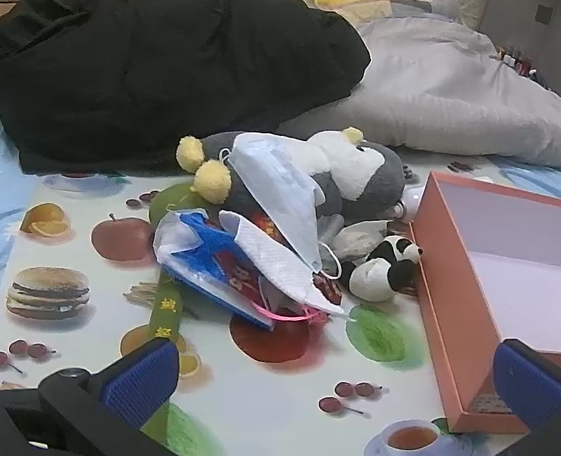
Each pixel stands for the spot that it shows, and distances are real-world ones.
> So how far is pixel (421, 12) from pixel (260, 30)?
Approx. 101.6 cm
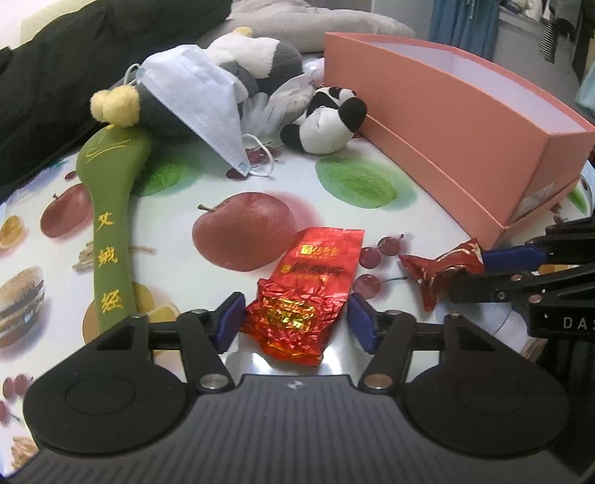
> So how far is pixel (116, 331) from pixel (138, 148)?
Approx. 23.2 cm
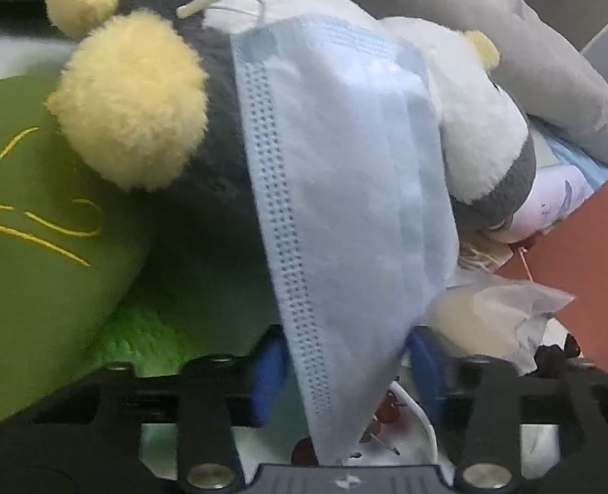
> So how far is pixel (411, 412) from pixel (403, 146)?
Approx. 14.5 cm
